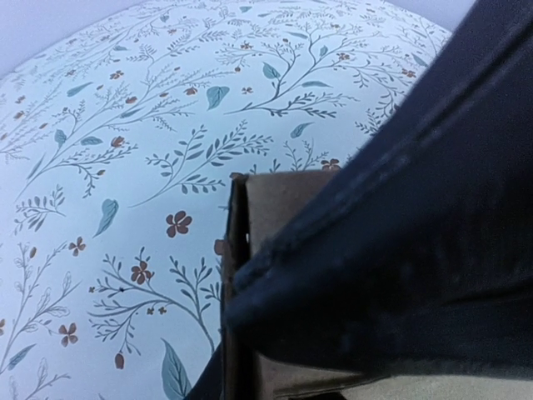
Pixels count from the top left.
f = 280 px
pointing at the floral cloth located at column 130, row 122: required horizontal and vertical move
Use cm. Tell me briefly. Go 11.0 cm left and 5.3 cm up.
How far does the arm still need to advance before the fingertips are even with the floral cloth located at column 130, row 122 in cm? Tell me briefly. 15.3 cm or so.
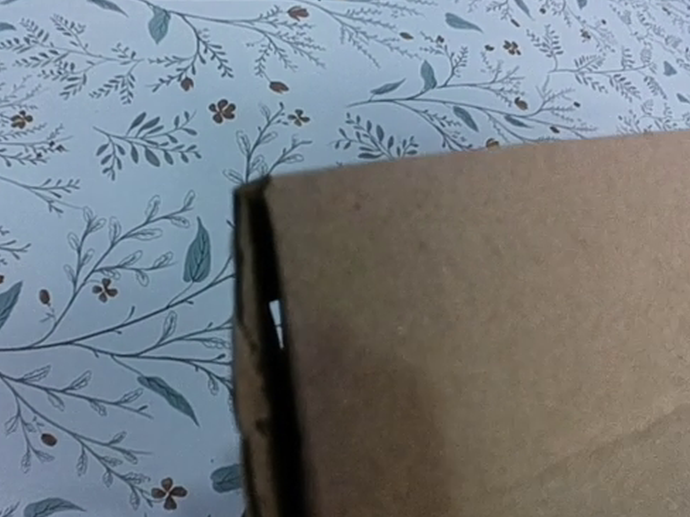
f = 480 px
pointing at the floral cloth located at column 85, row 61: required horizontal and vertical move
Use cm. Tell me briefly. Go 14.4 cm left and 6.4 cm up.
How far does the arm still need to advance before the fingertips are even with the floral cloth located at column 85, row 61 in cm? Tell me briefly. 24.0 cm or so.
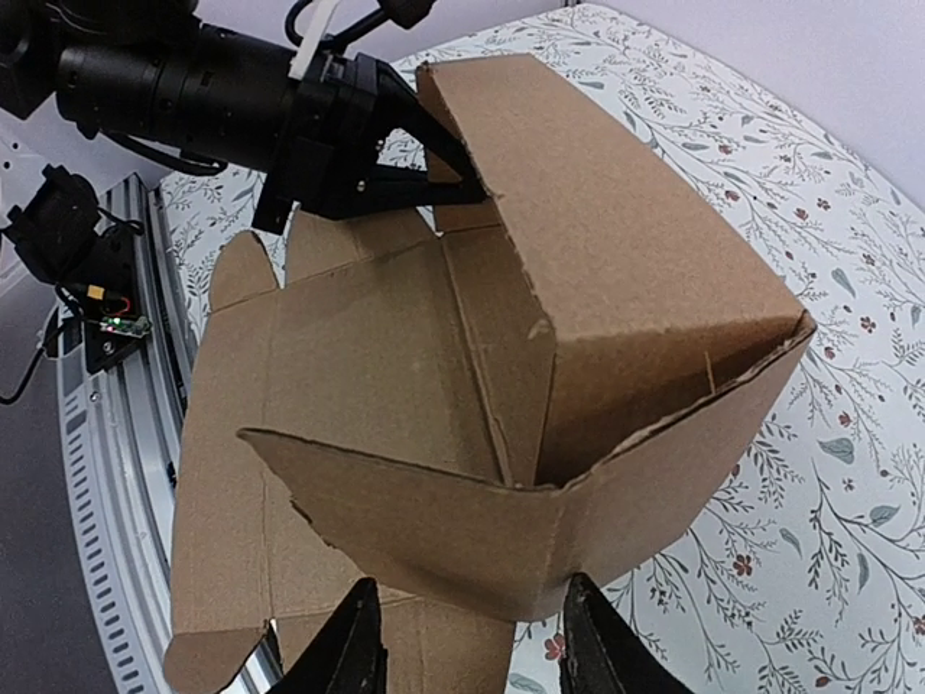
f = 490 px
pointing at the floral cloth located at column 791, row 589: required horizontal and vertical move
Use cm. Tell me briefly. Go 20.3 cm right and 15.0 cm down.
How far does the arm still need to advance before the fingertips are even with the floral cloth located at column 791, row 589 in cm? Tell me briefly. 8.5 cm or so.
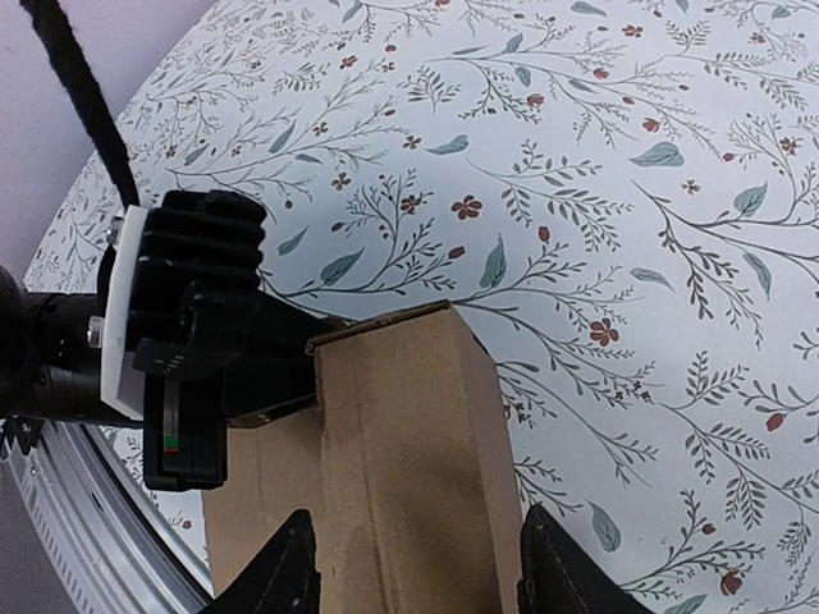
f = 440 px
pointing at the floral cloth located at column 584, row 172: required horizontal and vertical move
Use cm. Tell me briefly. Go 10.0 cm right and 6.0 cm up.
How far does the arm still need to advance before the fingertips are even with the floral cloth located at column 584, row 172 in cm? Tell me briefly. 17.9 cm or so.
